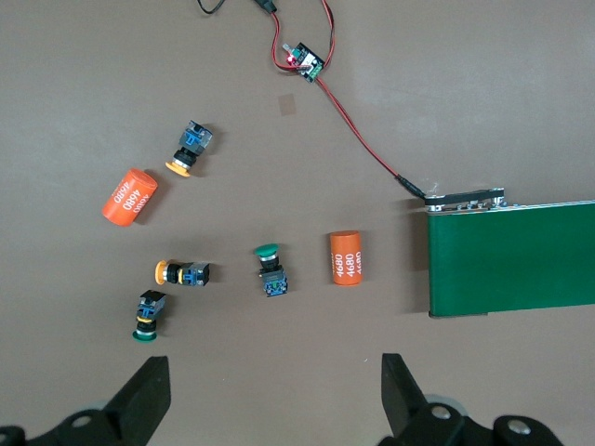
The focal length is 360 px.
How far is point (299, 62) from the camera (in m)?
0.52
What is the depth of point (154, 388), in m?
0.14
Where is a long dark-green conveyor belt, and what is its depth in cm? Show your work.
Location: (512, 257)
Edges: (508, 205), (516, 309)
Size in pixels = sqrt((516 - 508)^2 + (309 - 205)^2) = 104 px
Actual size: about 15.1 cm
Distance = focal length * actual size / size in pixels = 360 * 15.1 / 104 = 52.3 cm
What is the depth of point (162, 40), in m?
0.53
